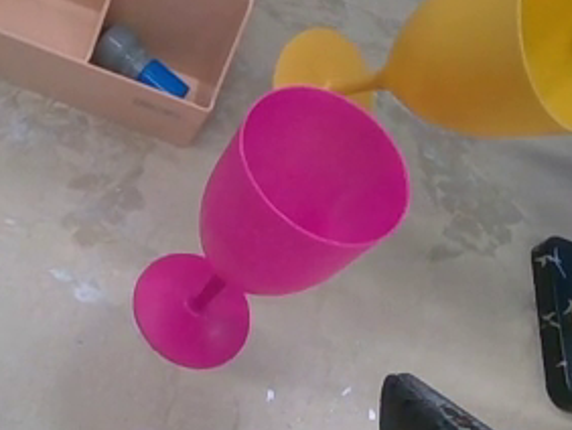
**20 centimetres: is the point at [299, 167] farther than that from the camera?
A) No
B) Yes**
B

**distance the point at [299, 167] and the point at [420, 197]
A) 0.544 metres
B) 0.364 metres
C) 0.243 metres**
C

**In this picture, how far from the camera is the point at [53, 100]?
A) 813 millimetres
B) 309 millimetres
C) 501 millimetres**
C

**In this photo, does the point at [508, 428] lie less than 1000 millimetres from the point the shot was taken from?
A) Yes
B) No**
A

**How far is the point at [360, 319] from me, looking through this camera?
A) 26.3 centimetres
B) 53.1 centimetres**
B

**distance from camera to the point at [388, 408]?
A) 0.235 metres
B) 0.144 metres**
B

